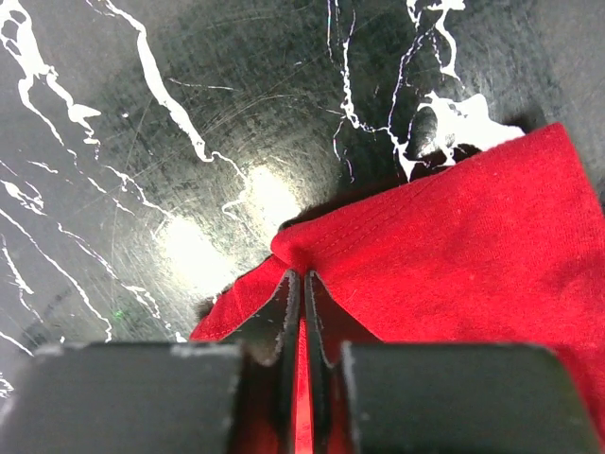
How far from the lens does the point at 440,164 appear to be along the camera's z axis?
12.9 cm

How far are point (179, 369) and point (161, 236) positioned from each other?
0.141 meters

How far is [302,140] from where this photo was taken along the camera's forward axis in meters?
0.133

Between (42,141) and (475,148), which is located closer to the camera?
(475,148)

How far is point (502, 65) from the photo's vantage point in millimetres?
112

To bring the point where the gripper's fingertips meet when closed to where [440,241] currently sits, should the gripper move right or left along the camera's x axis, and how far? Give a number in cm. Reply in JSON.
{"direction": "right", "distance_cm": 5.1}

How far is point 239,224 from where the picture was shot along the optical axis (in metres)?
0.153

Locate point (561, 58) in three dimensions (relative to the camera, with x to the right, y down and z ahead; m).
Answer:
(0.076, -0.051, 0.109)

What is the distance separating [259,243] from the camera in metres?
0.156

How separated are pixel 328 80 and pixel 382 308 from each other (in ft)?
0.300

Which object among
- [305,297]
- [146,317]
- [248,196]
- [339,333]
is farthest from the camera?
[146,317]

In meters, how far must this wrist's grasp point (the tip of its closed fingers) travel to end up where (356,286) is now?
0.023

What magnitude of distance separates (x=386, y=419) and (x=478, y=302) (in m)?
0.132

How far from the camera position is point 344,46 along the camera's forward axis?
0.385 ft

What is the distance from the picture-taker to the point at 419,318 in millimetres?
154

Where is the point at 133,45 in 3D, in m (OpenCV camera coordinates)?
(-0.060, -0.065, 0.128)

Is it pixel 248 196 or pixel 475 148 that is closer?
pixel 475 148

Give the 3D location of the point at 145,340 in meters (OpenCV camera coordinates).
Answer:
(-0.085, 0.058, 0.194)

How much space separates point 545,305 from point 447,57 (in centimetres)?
9.8

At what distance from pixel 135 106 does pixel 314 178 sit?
72mm

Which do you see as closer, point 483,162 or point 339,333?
point 339,333

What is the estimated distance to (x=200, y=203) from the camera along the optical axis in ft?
0.498

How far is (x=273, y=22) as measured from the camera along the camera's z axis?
11.8 cm

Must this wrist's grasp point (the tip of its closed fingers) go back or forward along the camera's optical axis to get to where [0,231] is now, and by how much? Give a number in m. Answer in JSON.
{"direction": "forward", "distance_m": 0.028}

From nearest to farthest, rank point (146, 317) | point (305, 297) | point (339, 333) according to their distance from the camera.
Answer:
point (339, 333) → point (305, 297) → point (146, 317)

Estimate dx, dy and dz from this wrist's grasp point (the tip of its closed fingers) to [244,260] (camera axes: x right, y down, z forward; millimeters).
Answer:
(-25, -7, 11)

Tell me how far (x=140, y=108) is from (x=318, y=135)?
68 mm
